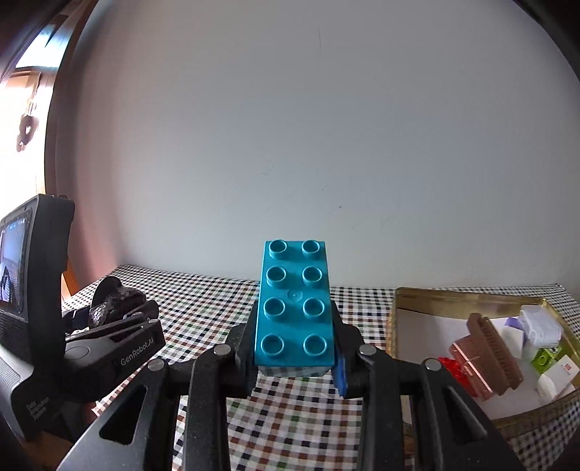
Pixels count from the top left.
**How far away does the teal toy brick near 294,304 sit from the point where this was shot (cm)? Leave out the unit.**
9.9

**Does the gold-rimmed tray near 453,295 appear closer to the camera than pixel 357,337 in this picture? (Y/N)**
N

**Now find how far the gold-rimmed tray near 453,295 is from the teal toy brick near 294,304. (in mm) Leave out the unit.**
349

